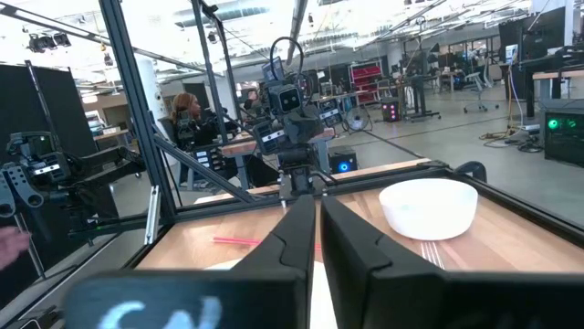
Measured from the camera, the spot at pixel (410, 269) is 2.3 inches away.
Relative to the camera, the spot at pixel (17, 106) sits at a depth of 91.5 inches.
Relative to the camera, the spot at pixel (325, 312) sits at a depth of 14.4 inches.
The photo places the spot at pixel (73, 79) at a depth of 118.3 inches.
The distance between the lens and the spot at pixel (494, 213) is 21.1 inches.
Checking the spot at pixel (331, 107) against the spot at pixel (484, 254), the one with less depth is the spot at pixel (484, 254).
